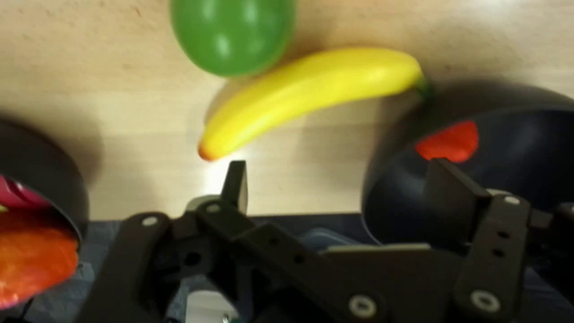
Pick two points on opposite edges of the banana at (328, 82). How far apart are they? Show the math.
True span ≈ 14.6 cm
Edges: (205, 128), (408, 54)
Span in the image = √((408 − 205)² + (128 − 54)²) = 216 px
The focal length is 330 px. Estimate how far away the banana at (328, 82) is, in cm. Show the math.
Depth = focal length × true span ÷ span in the image = 330 × 14.6 ÷ 216 = 22.3 cm
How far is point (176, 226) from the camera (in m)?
0.106
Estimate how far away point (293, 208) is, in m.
0.353
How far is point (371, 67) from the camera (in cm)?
20.6
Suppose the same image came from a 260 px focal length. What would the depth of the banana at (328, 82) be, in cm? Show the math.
Depth = focal length × true span ÷ span in the image = 260 × 14.6 ÷ 216 = 17.6 cm
